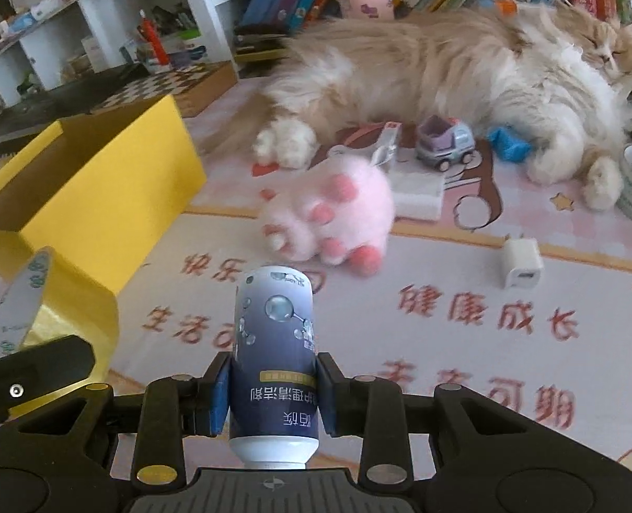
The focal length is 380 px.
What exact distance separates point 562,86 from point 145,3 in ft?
3.472

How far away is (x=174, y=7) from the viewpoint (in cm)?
83.5

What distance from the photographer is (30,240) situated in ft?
0.778

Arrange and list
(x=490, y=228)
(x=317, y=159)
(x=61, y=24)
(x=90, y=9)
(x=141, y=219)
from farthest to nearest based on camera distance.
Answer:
1. (x=61, y=24)
2. (x=90, y=9)
3. (x=317, y=159)
4. (x=141, y=219)
5. (x=490, y=228)

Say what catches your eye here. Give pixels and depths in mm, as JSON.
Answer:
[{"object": "small blue-and-white bottle", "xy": [274, 355], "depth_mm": 119}, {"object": "pink plush paw", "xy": [320, 211], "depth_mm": 271}, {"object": "yellow box", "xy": [87, 203], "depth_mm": 286}, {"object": "toy truck", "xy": [445, 146], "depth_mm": 352}, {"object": "white charger plug", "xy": [521, 264], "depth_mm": 246}]

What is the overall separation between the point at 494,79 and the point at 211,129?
0.388m

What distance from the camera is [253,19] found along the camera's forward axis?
652 millimetres

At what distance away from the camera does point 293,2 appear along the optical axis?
1.987 ft

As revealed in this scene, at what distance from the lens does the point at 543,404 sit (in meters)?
0.200

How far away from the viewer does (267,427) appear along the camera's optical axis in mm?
105

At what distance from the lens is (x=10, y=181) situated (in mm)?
385

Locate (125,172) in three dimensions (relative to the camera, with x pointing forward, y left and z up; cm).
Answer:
(32.0, 17.1, 7.8)

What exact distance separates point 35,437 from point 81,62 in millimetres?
1292

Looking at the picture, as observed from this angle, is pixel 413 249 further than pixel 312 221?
Yes

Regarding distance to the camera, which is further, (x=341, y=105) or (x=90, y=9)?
(x=90, y=9)

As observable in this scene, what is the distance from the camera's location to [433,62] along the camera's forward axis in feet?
1.222

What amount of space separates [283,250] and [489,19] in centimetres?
37.7

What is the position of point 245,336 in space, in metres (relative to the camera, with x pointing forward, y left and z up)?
(0.125, 0.023, -0.026)
